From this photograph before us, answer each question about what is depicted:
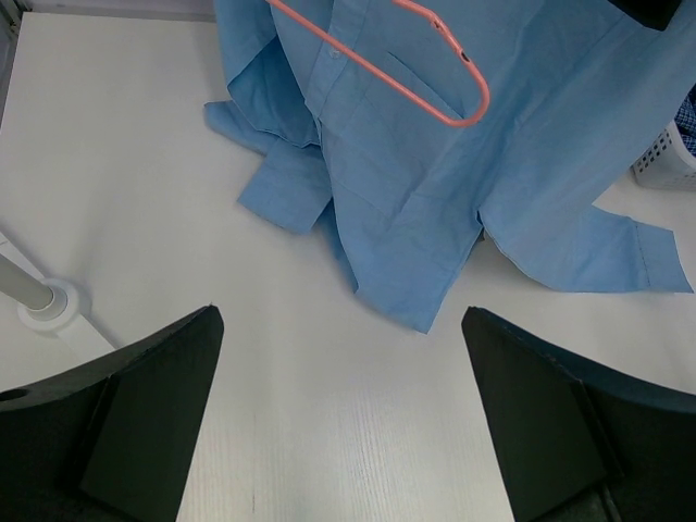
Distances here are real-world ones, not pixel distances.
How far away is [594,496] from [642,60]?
27.7cm

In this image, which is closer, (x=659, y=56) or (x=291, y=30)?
(x=659, y=56)

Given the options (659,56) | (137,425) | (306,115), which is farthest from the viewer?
(306,115)

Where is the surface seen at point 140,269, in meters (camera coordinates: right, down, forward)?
(-0.231, 0.005, 0.466)

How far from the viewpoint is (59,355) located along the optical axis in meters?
0.421

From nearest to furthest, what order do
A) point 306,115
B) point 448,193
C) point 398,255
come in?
point 448,193
point 398,255
point 306,115

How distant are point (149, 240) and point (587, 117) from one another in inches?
17.36

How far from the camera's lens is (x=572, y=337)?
52.0 centimetres

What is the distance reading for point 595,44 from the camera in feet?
0.862

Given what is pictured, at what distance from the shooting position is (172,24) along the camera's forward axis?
0.595 meters

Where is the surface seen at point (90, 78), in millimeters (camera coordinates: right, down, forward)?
(-335, -241, 542)

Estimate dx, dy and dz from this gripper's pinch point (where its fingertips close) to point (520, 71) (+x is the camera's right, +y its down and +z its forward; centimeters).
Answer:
(12.4, -15.8, 15.3)

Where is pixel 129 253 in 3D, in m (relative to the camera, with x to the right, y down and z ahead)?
(-0.245, -0.012, 0.470)

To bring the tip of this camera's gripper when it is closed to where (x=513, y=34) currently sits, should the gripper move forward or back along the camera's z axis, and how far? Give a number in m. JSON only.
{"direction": "forward", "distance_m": 0.136}

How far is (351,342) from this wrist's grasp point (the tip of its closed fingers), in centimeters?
33.3

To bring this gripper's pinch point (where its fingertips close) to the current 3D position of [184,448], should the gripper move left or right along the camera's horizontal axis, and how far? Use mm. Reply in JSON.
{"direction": "left", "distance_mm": 44}

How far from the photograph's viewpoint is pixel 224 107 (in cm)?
53.7

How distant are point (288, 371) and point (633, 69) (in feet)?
1.273

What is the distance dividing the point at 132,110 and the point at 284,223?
10.21 inches

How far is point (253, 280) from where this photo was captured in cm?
48.3

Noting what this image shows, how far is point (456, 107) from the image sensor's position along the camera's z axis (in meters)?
0.338

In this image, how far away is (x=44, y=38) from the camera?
55.3 centimetres

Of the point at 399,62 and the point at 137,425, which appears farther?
the point at 399,62

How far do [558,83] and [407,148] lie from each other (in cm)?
13.3

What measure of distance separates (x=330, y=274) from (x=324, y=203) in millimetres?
83

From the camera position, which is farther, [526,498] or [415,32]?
[415,32]

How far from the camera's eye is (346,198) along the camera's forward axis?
427 mm
